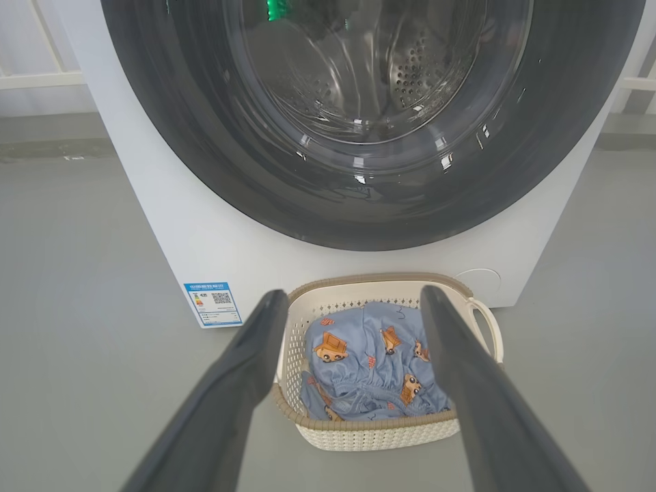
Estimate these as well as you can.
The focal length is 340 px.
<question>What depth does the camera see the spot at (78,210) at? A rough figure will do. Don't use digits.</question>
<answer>thirty-five inches</answer>
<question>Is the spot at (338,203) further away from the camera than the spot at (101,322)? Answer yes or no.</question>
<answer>no</answer>
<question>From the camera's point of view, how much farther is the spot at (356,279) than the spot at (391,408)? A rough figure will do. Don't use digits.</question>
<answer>three inches</answer>
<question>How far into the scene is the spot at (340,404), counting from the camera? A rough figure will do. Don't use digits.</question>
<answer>eighteen inches</answer>
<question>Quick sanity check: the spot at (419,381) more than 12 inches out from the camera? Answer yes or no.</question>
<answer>yes</answer>
